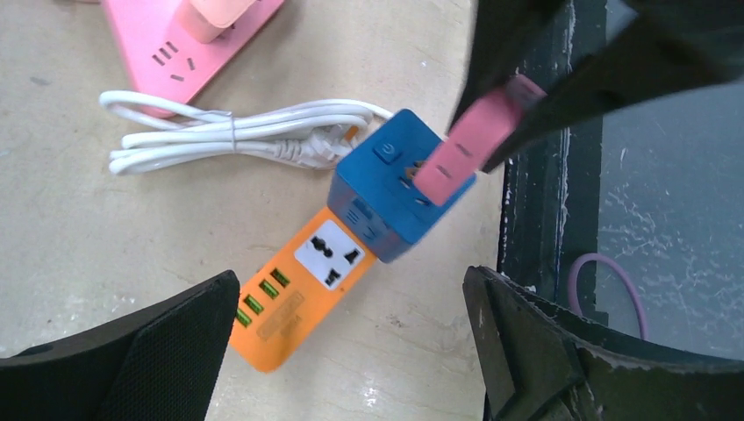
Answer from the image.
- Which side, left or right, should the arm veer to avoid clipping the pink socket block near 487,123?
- Left.
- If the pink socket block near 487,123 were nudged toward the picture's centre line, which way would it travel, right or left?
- Left.
